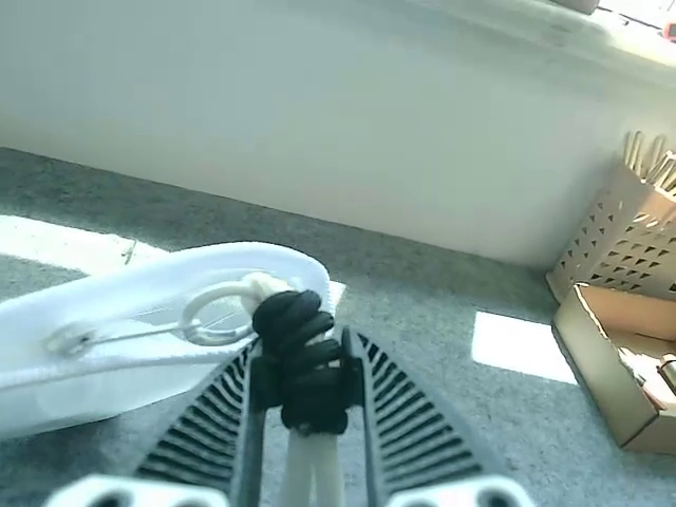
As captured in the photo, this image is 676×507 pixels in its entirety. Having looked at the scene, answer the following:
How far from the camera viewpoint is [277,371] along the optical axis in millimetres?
115

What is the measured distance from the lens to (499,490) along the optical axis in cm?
7.3

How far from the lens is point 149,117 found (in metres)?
0.47

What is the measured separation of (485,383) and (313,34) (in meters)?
0.34

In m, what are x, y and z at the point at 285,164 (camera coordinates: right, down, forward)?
(-0.068, -0.095, 0.504)

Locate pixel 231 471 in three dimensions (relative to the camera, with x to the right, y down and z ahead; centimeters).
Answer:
(-2.0, 3.7, 8.1)

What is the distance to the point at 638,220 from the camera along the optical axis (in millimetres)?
478

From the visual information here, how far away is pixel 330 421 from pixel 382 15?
396 mm

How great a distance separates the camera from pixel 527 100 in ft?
1.56

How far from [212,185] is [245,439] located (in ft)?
1.50

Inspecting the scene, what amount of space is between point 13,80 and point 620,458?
0.61 m

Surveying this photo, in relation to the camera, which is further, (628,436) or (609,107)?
(609,107)

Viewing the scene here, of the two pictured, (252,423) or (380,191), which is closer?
(252,423)

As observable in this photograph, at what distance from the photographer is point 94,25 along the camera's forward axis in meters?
0.41

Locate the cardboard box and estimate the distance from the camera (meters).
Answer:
(612, 370), 0.412 meters

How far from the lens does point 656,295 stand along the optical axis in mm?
524

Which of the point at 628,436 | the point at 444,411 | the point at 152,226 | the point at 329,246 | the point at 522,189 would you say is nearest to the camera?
the point at 444,411

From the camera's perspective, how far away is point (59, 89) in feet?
1.45
